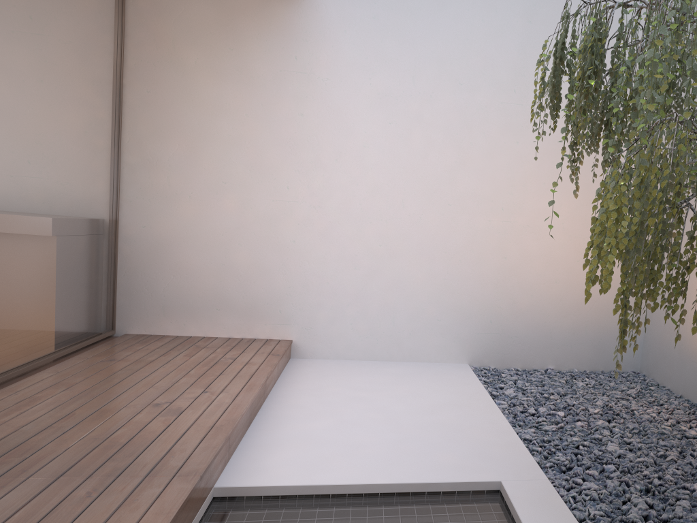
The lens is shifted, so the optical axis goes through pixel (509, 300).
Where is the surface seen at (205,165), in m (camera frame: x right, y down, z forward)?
(-2.08, -0.91, 3.87)

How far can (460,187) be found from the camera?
4.29 metres

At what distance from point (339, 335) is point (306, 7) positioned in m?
2.28

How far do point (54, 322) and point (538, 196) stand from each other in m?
3.13

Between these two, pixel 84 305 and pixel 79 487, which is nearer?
pixel 79 487

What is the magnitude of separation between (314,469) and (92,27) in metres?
2.93

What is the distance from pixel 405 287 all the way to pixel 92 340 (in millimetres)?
1975

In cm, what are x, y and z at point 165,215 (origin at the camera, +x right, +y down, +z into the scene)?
(-233, -57, 385)

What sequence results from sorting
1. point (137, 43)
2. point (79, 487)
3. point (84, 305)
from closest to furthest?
point (79, 487)
point (84, 305)
point (137, 43)

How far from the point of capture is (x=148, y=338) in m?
3.80

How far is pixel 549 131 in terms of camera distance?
4.39 m

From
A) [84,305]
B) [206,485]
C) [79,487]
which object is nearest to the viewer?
[79,487]

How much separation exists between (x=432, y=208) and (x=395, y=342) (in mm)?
1041

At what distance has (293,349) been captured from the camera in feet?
13.7

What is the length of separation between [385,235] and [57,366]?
2.06 m

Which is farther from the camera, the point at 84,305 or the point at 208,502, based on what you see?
the point at 84,305

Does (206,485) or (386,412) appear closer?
(206,485)

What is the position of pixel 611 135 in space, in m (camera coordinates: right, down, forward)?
(0.42, -0.69, 2.42)

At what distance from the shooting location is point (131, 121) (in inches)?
147

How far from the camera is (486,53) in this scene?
421 cm

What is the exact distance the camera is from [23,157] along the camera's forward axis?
273 cm

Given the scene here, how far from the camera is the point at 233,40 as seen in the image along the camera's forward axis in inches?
150

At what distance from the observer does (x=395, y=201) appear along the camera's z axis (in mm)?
4193
